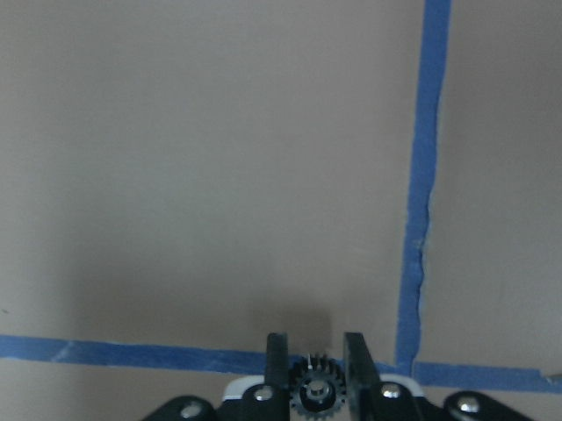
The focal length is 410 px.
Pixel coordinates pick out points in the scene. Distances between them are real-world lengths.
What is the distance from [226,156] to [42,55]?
73 millimetres

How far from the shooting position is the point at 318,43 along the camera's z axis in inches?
5.65

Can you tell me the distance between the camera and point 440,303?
0.531 feet

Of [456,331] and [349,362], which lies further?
[456,331]

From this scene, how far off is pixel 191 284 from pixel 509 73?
14.1 cm

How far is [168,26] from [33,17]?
1.85 inches

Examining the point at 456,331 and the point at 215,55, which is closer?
the point at 215,55

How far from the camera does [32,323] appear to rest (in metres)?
0.166

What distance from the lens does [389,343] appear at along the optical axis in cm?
16.6

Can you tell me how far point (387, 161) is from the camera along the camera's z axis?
15.1 cm

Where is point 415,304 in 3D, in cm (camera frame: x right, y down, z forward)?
(5.1, 3.7, 16.4)

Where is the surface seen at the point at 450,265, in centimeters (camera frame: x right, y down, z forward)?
(6.3, 2.0, 15.9)

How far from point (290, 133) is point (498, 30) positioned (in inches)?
3.17

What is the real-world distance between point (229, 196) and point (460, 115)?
3.52 inches

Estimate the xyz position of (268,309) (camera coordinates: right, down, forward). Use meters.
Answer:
(-0.008, 0.039, 0.164)

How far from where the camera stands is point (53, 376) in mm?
171

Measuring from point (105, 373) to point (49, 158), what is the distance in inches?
3.55

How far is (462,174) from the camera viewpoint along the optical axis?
0.152m

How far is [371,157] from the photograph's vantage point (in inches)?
5.95

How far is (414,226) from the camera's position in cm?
15.6

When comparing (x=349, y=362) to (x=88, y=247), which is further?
(x=88, y=247)
